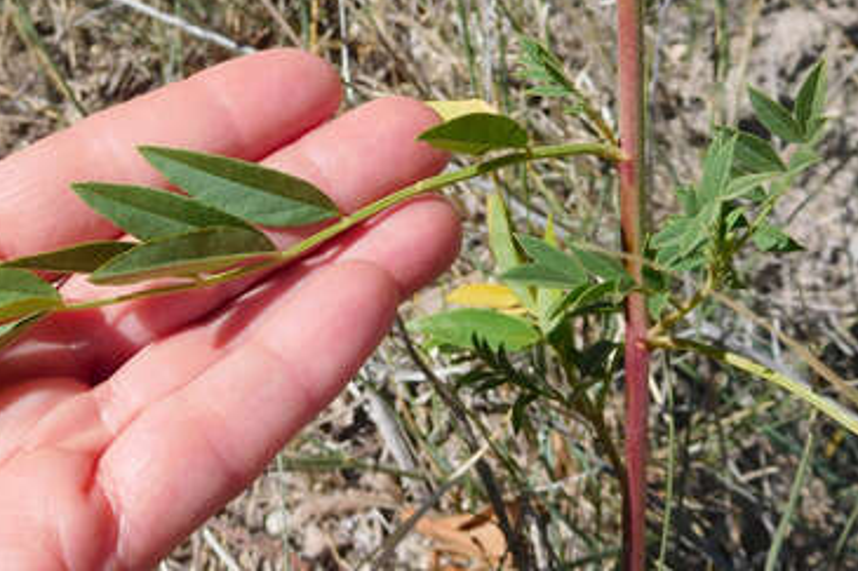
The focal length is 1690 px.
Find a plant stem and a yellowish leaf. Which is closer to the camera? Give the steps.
Plant stem: pixel (365, 215), depth ≈ 29.5 cm
Yellowish leaf: pixel (487, 297), depth ≈ 33.4 cm
Depths: 29.5 < 33.4
Answer: plant stem
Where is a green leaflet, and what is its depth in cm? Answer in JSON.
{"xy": [243, 189], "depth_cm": 30.3}
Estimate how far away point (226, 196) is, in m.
0.30
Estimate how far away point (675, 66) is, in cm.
49.8
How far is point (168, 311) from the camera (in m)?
0.36
